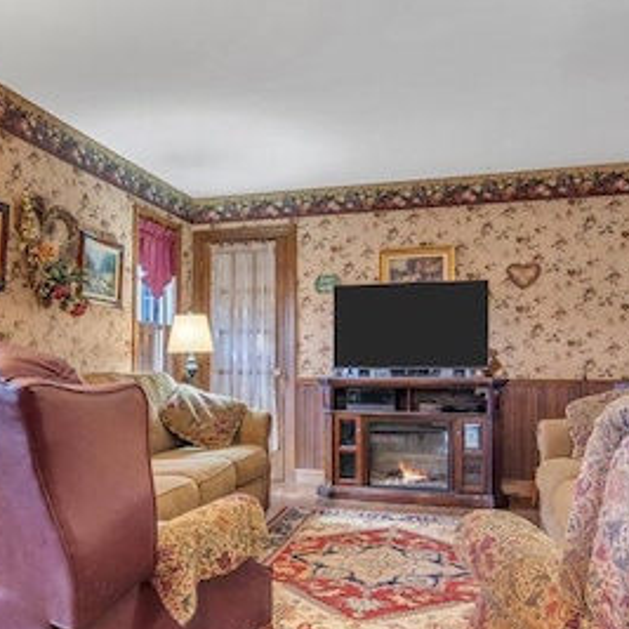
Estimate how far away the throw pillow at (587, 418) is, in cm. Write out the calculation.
Opposite edges: (613, 389), (571, 457)
Physical size ~ 37.0 cm
Size in the image = sqrt((613 - 571)**2 + (457 - 389)**2) = 80 px
Focal length ~ 680 px
Distance = focal length * physical size / size in the image = 680 * 37.0 / 80 = 314.5 cm
